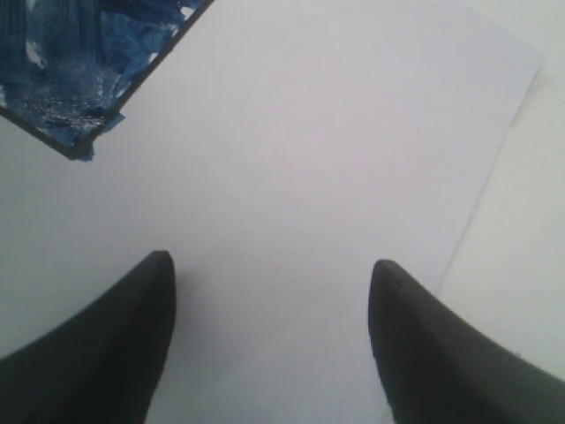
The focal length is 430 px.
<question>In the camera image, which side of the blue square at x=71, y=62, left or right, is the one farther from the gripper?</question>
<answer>left</answer>
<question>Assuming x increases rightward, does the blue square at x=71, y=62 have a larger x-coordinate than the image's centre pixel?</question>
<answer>no</answer>
